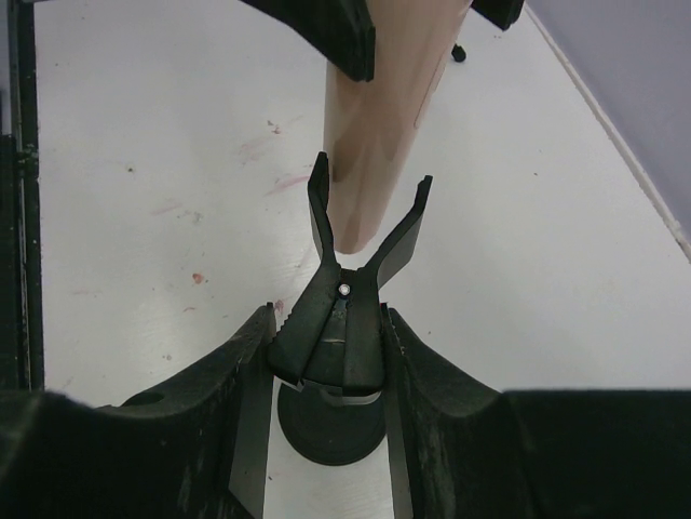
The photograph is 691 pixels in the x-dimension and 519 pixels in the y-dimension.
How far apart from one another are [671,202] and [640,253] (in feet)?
0.294

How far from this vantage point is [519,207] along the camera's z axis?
0.505 metres

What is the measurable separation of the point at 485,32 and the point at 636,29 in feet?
0.639

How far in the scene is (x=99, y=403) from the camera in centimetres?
39.9

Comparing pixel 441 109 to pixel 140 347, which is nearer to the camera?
pixel 140 347

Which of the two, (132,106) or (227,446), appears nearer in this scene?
(227,446)

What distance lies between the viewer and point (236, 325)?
435 millimetres

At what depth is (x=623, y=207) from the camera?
20.15 inches

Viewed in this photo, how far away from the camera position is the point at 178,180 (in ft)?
1.638

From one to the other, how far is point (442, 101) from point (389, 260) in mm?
486

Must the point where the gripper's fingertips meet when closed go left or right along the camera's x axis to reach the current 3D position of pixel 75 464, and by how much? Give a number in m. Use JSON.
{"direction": "left", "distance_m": 0.020}

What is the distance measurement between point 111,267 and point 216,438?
0.447 m

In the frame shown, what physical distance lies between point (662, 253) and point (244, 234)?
0.484 meters

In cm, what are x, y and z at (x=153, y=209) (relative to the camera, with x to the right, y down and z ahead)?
(-22.2, -6.0, 48.2)

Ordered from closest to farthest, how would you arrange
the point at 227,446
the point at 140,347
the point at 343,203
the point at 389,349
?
the point at 227,446 → the point at 389,349 → the point at 343,203 → the point at 140,347

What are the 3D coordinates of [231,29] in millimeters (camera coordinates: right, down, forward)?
(-167, -331, 600)

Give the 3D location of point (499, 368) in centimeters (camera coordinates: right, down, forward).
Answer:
(15.3, 10.8, 42.9)

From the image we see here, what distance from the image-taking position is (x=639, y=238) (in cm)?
49.6

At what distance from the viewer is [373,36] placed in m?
0.091

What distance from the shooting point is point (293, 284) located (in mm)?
454

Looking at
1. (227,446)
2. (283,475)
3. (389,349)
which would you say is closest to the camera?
(227,446)

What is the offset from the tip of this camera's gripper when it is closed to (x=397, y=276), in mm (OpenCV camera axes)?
(60, -4, 315)

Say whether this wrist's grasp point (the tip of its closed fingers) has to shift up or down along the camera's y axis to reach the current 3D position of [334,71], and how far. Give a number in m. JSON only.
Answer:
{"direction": "up", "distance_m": 0.072}

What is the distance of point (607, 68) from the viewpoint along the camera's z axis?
557mm

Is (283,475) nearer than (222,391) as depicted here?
No

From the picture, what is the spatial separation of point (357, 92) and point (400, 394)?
0.080m

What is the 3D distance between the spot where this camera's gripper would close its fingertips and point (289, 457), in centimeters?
29.2
